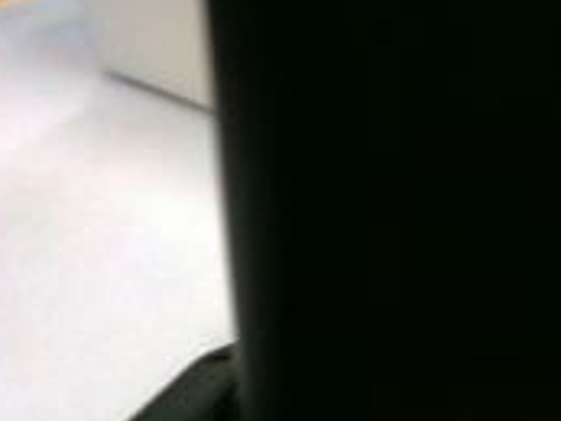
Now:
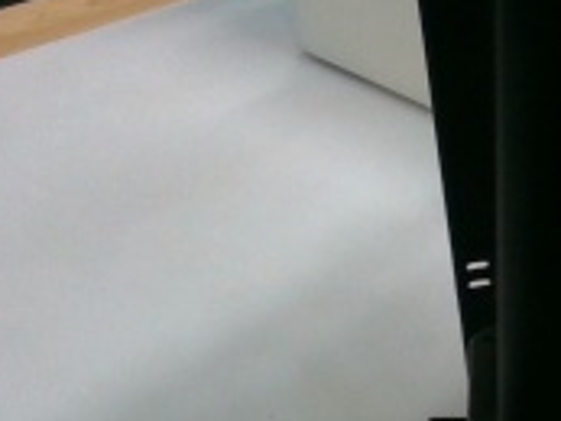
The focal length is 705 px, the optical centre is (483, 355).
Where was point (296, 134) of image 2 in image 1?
[105, 160]
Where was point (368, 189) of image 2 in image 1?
[187, 214]
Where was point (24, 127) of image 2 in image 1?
out of view
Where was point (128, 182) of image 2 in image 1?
out of view
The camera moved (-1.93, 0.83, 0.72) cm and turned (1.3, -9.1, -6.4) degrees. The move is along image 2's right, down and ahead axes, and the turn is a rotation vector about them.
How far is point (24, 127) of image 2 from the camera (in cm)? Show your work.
Same point in image 1: out of view, so can't triangulate
Estimated depth ≈ 30.2 cm
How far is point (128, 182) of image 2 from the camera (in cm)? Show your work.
Same point in image 1: out of view, so can't triangulate
Estimated depth ≈ 28.5 cm
